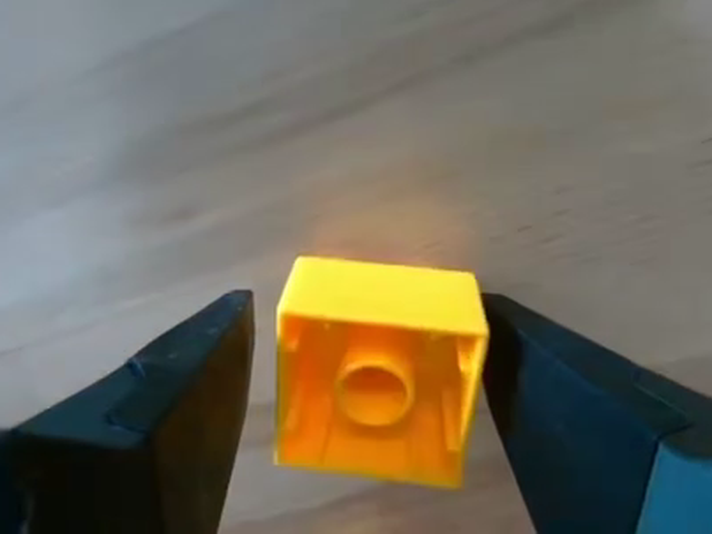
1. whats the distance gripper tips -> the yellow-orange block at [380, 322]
Roughly 22 millimetres.
